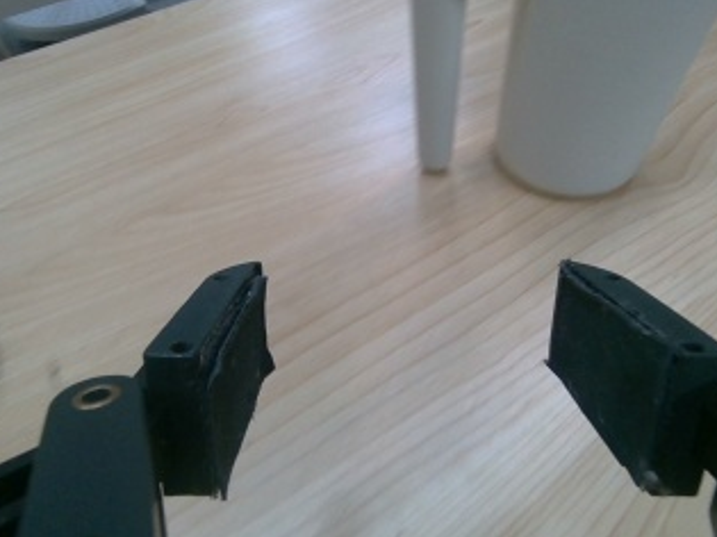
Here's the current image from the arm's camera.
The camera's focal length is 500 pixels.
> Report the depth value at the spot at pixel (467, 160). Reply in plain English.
Estimated at 25.5 cm.
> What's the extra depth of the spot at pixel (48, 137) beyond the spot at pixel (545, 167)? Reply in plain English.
The spot at pixel (48, 137) is 7.6 cm farther back.
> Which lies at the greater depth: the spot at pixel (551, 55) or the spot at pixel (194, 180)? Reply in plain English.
Farther: the spot at pixel (194, 180)
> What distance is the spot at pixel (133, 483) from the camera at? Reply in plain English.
Approximately 5.3 cm.
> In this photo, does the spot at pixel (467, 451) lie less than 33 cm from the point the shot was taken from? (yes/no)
Yes.
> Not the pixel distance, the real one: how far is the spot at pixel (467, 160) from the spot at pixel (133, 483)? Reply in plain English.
Estimated: 23.2 cm.
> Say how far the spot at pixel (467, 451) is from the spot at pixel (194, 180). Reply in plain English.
Somewhere around 19.2 cm.
